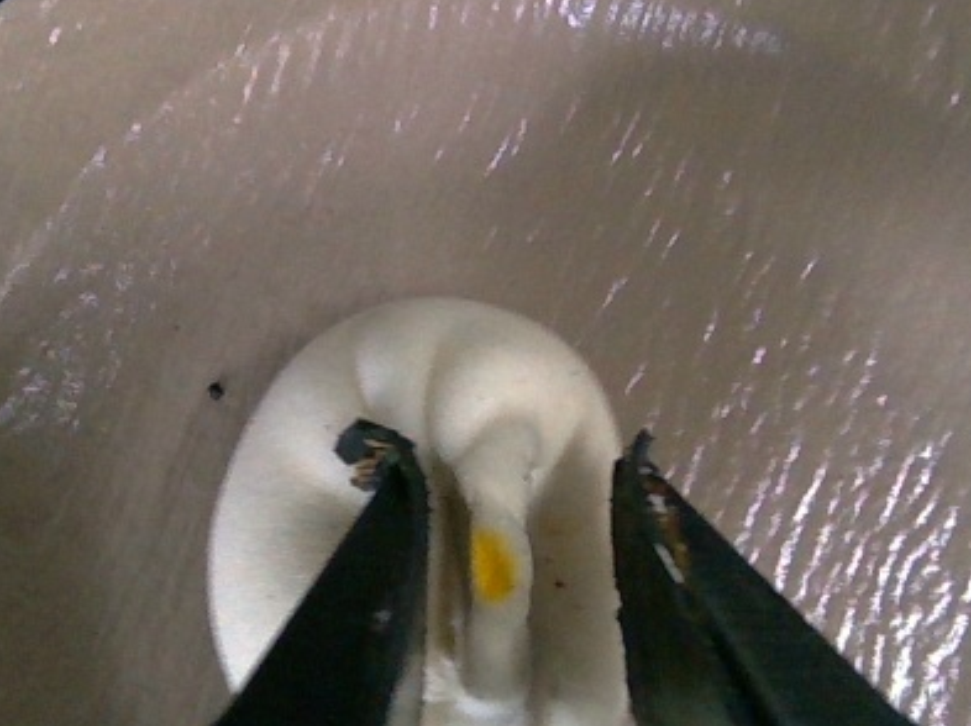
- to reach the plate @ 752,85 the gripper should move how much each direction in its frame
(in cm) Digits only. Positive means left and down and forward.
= [-3.9, -2.4, 5.7]
